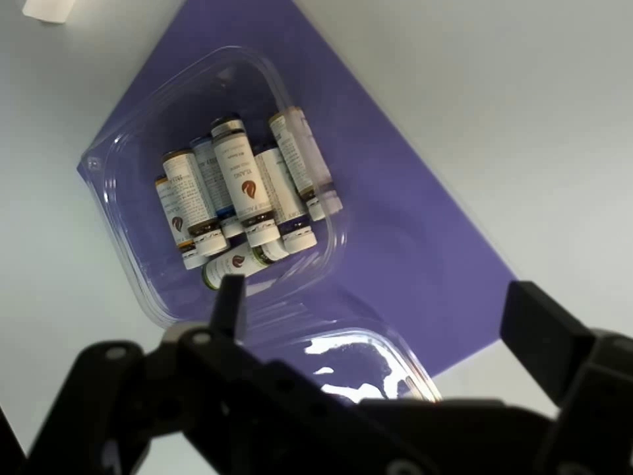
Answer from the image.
Looking at this photo, what's the depth of the flat purple mat near (395, 243)? -> 32.7 centimetres.
depth of pixel (541, 95) -> 27.4 centimetres.
I need to know: is pixel (248, 23) nearer the camera than pixel (92, 448) is? Yes or no? -> No.
What depth does the camera see pixel (242, 177) at? -> 31.5 centimetres.
Tell me the distance between the camera and pixel (613, 374). -> 10.1 centimetres.
